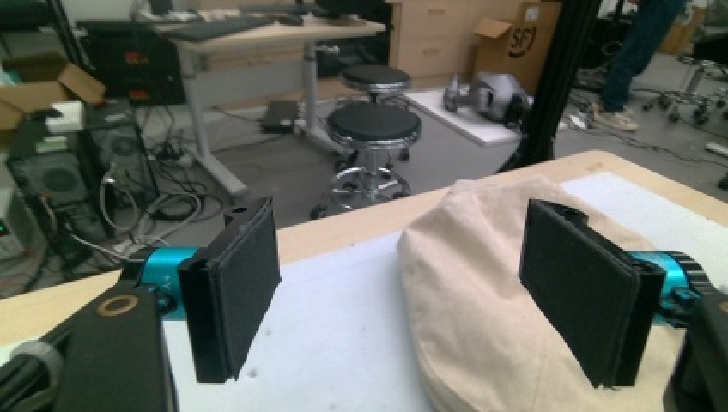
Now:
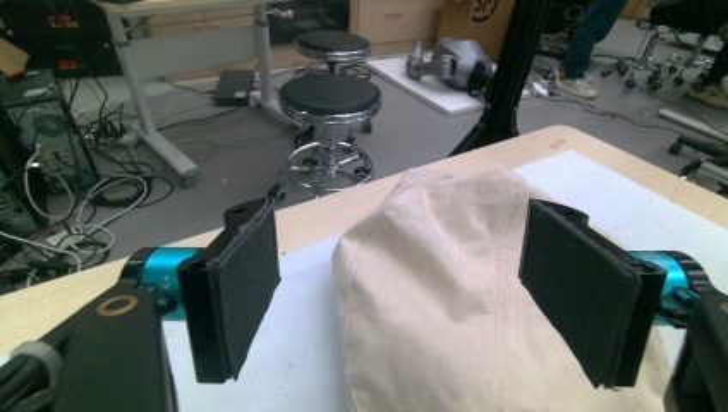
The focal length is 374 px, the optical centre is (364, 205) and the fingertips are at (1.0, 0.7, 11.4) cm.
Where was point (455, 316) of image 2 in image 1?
[504, 294]
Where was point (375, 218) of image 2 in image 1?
[434, 213]
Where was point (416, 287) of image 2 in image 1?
[470, 269]
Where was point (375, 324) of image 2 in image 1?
[439, 292]
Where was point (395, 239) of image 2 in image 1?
[452, 230]
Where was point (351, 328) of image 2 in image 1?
[418, 296]
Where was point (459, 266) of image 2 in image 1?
[506, 254]
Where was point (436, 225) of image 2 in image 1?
[486, 222]
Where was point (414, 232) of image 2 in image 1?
[468, 224]
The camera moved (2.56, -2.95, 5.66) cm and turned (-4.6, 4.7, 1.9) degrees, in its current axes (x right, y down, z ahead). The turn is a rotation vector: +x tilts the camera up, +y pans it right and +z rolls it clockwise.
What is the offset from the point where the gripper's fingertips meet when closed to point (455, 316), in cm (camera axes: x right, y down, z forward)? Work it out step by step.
In image 1: (504, 294)
Lens distortion: small
Corrected for the turn = (504, 294) rotated by (4.6, -4.7, -1.9) degrees = (470, 257)
Shift in y = 257 - 316 = -59 px
Pixels from centre = 257 - 205 = 52 px
Depth = (focal length · move down - pixels from centre · move ahead) / shift = (374 · (-2.95) - 52 · 5.66) / (-59) = (-1103.3 - 294.32) / (-59) = -1397.62 / (-59) = 23.7 cm
Right of the camera = (x - centre x) · depth / focal length = (455 - 364) · 23.7 / 374 = 5.8 cm
Down from the camera = (y - centre y) · depth / focal length = (316 - 205) · 23.7 / 374 = 7.0 cm
From the fingertips = (right, down, depth) - fingertips = (5.8, 7.0, 23.7) - (1.0, 0.7, 11.4) = (4.8, 6.3, 12.3) cm
Between the fingers? no
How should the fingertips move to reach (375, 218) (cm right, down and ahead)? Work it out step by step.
In image 1: (434, 213)
Lens distortion: small
Corrected for the turn = (434, 213) rotated by (4.6, -4.7, -1.9) degrees = (402, 181)
Shift in y = 181 - 218 = -37 px
Pixels from centre = 181 - 205 = -24 px
Depth = (focal length · move down - pixels from centre · move ahead) / shift = (374 · (-2.95) - (-24) · 5.66) / (-37) = (-1103.3 - (-135.84)) / (-37) = -967.46 / (-37) = 26.1 cm
Right of the camera = (x - centre x) · depth / focal length = (375 - 364) · 26.1 / 374 = 0.8 cm
Down from the camera = (y - centre y) · depth / focal length = (218 - 205) · 26.1 / 374 = 0.9 cm
From the fingertips = (right, down, depth) - fingertips = (0.8, 0.9, 26.1) - (1.0, 0.7, 11.4) = (-0.2, 0.2, 14.7) cm
Between the fingers? no
